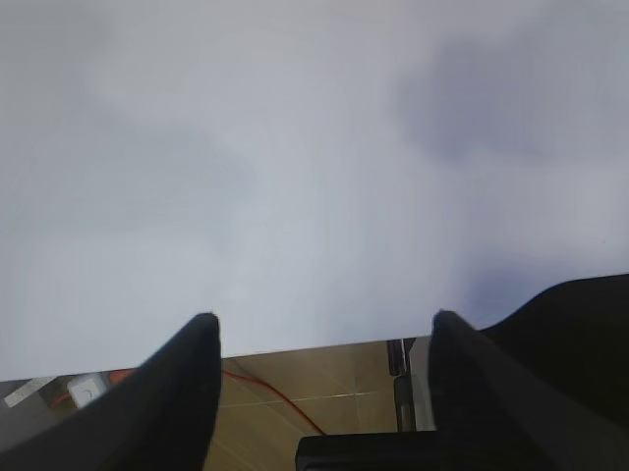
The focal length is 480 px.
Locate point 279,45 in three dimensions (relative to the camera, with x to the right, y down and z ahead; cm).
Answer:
(-2.2, -10.5, 29.2)

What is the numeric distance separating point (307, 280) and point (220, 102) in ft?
0.403

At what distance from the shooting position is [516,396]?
8.0cm

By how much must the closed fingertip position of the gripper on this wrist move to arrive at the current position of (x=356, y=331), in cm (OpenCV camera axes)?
(2.3, 3.9, 18.3)

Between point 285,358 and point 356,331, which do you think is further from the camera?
point 285,358

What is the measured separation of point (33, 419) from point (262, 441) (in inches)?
19.53

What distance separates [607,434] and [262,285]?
24.9 centimetres

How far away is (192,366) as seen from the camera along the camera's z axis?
0.096 meters

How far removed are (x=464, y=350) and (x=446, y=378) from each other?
1.3cm

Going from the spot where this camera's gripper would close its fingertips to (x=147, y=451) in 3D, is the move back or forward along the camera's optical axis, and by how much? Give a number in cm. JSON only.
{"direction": "back", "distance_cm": 4.7}

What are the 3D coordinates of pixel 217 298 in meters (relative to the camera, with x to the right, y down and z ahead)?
(-0.063, 0.051, 0.310)

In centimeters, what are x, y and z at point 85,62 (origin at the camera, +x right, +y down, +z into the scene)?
(-14.3, -9.8, 30.4)

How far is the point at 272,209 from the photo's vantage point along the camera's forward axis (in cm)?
30.1

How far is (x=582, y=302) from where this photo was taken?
11.17 inches

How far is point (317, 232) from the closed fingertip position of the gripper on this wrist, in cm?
18.1

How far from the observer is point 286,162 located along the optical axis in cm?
29.8

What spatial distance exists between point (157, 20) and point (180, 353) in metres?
0.261

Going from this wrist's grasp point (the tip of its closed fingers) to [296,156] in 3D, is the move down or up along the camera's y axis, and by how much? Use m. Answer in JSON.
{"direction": "up", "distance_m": 0.070}

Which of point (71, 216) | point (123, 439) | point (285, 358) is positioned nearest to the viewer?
point (123, 439)

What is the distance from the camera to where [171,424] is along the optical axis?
86mm

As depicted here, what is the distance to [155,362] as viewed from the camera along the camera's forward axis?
0.092 metres

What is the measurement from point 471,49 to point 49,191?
276 mm

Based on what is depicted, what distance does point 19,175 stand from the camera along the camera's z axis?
31.5 centimetres

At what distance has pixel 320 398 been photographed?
3.723ft

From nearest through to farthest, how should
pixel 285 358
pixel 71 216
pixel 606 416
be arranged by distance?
pixel 606 416 < pixel 71 216 < pixel 285 358

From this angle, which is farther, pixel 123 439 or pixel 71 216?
pixel 71 216
